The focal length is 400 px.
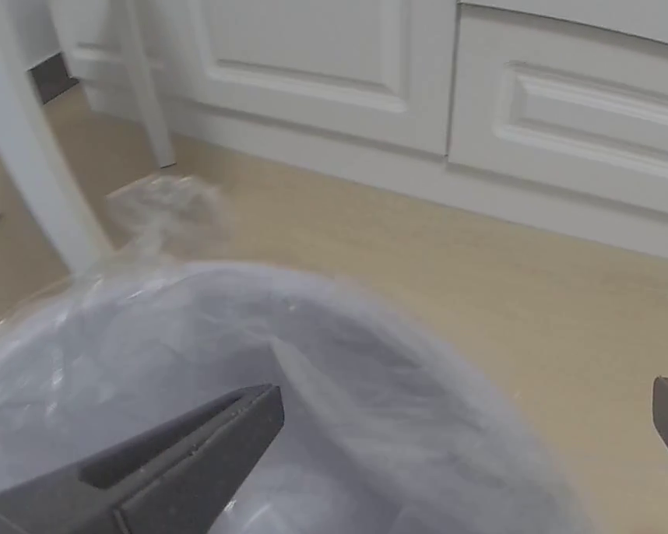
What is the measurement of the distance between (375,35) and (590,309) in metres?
0.37

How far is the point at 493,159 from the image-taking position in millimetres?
402

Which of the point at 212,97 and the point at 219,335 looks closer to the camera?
the point at 219,335

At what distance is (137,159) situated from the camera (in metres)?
0.67

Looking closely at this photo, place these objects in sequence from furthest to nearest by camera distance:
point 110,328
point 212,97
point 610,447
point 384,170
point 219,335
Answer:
point 212,97, point 384,170, point 610,447, point 219,335, point 110,328

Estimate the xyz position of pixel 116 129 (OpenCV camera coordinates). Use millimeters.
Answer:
(-431, -240, 741)

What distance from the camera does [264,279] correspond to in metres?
0.15

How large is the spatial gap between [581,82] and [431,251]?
0.25m

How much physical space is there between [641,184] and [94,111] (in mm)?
994

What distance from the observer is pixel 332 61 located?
41.8 cm

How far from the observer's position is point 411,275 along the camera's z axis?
445 millimetres

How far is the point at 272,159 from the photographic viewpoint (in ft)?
2.00

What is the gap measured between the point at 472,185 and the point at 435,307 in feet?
0.51

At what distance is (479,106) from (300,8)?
0.733ft

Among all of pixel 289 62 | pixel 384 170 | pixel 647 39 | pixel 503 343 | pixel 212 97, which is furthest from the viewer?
pixel 212 97

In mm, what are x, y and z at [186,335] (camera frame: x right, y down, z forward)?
(-59, 28, 167)

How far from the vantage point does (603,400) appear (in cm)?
31.3

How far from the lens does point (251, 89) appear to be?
0.51 meters

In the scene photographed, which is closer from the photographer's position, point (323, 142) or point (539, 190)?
point (539, 190)

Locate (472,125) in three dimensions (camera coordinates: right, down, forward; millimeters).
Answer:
(141, -146, 385)

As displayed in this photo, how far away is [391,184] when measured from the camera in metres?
0.52

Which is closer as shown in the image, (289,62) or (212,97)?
(289,62)

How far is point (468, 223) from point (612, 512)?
0.35m
